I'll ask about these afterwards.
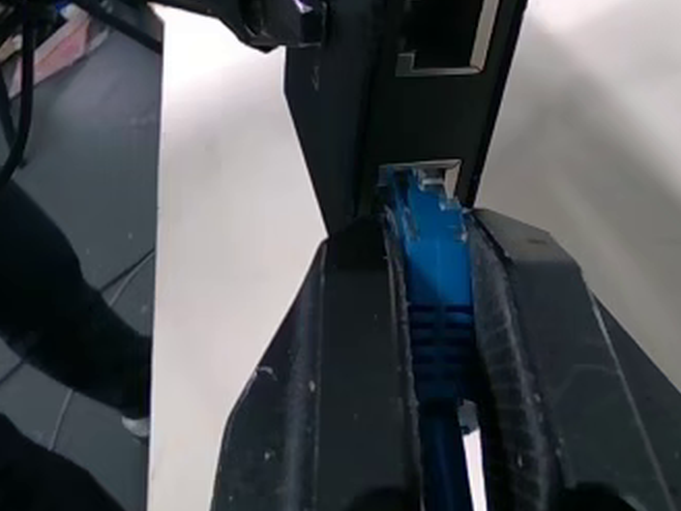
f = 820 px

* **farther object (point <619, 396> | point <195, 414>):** point <195, 414>
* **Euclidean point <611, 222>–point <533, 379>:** 16.8 cm
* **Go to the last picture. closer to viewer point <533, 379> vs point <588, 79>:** point <533, 379>
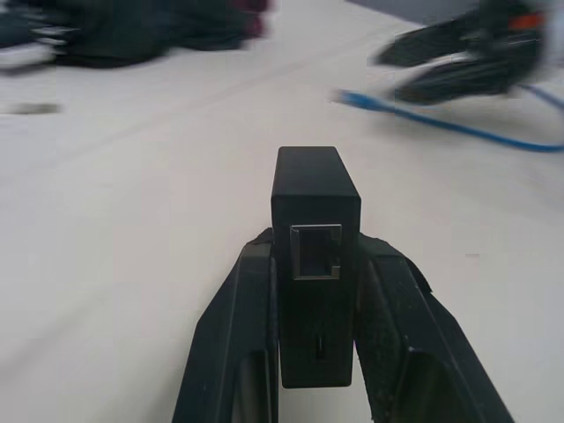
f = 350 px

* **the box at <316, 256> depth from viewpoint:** 7.8 cm
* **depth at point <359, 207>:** 7.7 cm
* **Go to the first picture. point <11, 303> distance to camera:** 87.5 cm
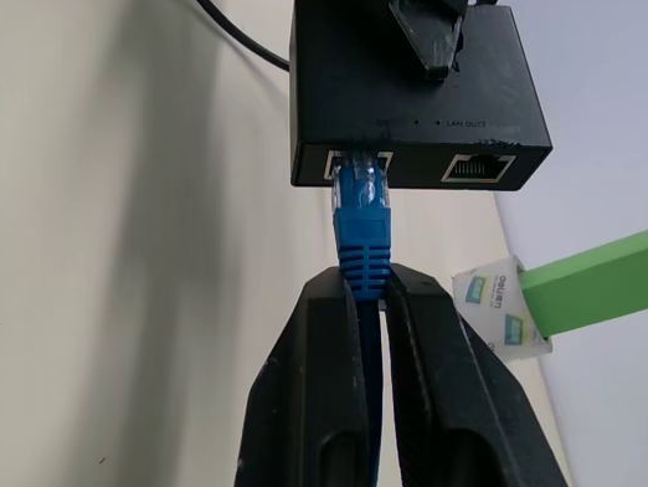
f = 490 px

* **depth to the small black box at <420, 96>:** 10.8 cm
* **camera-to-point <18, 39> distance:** 14.8 cm
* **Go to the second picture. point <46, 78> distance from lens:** 29.5 cm
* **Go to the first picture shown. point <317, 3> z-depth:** 11.3 cm
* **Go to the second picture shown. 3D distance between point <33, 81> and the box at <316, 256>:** 32.5 cm
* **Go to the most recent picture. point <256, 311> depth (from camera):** 19.8 cm
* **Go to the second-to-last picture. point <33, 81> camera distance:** 28.8 cm
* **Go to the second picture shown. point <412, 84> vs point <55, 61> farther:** point <55, 61>
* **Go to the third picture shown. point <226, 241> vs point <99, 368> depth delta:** 6.6 cm
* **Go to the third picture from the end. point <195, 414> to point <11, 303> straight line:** 68.6 cm
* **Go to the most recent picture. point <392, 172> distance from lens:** 11.0 cm
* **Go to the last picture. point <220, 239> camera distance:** 19.6 cm
